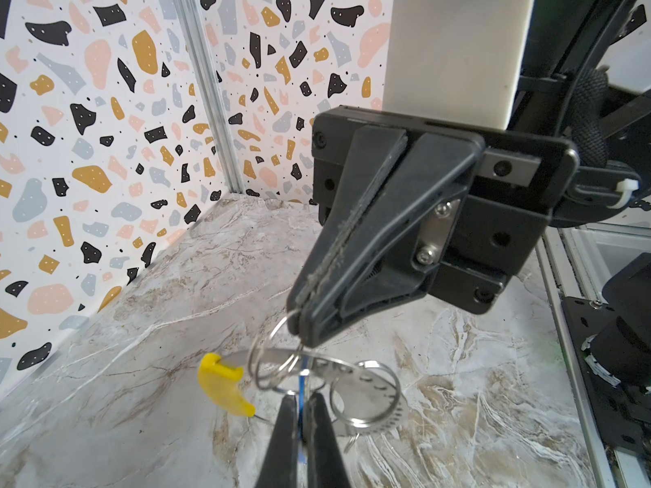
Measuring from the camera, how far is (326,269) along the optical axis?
80mm

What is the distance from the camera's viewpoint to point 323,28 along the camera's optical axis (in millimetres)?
541

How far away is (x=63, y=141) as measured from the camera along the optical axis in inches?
16.00

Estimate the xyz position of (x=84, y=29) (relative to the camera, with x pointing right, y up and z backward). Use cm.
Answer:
(-38.8, 32.3, -41.6)

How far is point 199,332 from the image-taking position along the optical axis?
42.5cm

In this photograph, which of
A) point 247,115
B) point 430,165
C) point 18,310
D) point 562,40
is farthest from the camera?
point 247,115

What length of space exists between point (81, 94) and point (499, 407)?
0.745m

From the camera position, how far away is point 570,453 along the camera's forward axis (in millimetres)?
308

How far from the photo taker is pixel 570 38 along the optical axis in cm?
14.3

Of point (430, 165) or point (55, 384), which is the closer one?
point (430, 165)

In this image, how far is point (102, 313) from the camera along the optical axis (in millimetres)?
472

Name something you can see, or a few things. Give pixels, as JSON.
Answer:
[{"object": "blue-tagged key", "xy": [302, 382]}]

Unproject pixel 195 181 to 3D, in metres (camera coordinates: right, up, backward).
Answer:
(-0.337, 0.149, -0.681)

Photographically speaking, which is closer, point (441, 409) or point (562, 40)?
point (562, 40)

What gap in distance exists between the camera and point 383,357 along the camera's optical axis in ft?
1.281

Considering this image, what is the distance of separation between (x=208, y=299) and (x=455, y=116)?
469 mm

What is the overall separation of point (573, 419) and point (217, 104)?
33.03 inches
